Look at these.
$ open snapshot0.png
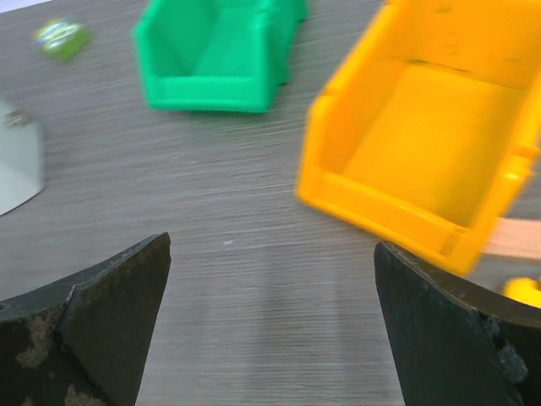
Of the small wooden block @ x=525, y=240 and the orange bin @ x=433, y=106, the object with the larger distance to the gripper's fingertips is the orange bin.
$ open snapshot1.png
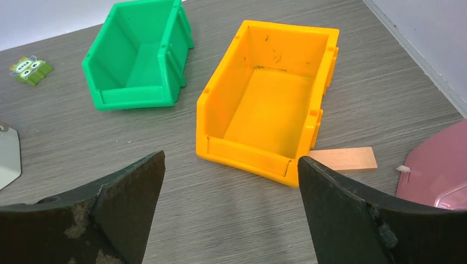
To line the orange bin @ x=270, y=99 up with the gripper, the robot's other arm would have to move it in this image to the left.
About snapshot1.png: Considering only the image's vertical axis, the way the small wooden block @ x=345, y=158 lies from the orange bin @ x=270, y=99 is down.
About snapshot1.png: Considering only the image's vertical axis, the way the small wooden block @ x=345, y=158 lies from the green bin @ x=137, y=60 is down.
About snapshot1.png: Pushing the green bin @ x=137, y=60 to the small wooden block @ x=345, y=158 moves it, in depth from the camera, closer
